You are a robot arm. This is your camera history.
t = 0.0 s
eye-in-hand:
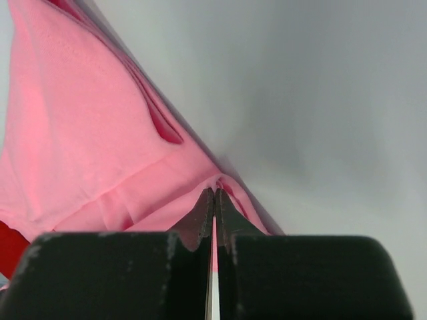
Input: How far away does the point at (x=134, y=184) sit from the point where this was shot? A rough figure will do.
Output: 206 mm
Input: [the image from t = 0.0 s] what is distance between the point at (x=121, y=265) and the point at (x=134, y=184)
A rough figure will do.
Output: 180 mm
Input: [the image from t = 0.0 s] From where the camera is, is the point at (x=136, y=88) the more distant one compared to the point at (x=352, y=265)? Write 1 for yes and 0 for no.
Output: 1
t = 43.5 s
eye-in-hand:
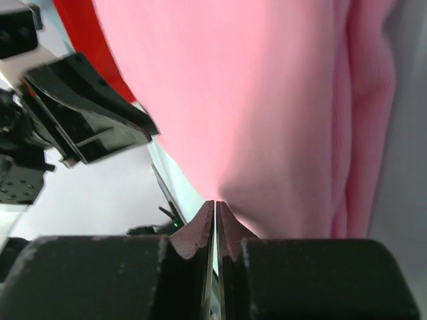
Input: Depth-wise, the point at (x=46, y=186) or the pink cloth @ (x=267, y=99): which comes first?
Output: the pink cloth @ (x=267, y=99)
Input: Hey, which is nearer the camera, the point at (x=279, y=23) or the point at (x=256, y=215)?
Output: the point at (x=279, y=23)
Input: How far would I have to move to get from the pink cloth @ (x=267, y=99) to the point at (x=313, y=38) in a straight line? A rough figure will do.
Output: 27 mm
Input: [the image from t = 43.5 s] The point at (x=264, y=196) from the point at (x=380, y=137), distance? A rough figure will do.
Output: 56 mm
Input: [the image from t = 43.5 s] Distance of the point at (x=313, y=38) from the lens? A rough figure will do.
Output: 66 mm
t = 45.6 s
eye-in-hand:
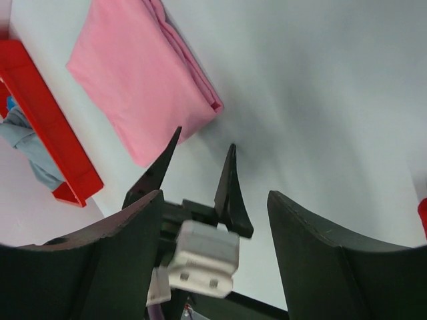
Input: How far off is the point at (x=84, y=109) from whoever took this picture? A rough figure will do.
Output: 541 mm
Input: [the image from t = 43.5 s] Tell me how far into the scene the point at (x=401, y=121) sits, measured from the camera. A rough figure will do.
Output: 70 mm
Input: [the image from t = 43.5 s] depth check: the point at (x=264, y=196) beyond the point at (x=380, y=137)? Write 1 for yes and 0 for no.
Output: 1
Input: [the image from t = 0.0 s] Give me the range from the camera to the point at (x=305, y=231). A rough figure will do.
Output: 169 mm
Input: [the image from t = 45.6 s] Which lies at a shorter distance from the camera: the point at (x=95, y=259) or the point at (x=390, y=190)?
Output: the point at (x=95, y=259)
